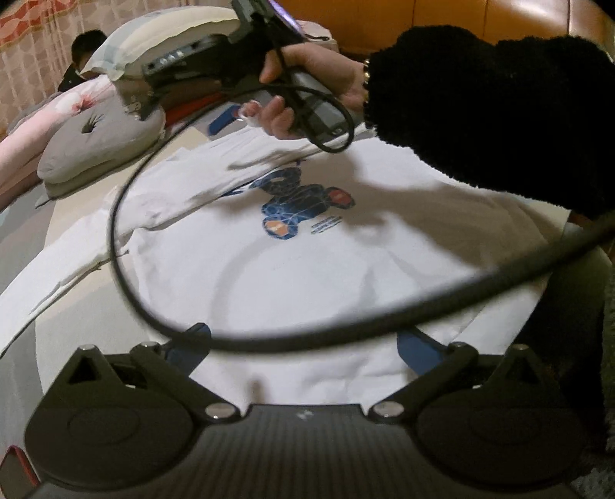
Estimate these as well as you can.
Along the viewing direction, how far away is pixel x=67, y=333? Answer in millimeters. approximately 214 mm
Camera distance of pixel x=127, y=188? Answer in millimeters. approximately 386 mm
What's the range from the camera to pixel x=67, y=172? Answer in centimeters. approximately 39.5 cm
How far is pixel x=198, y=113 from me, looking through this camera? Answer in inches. approximately 24.5 in
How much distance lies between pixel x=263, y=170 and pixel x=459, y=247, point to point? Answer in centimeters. approximately 25.5 cm
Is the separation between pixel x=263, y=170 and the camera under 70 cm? yes
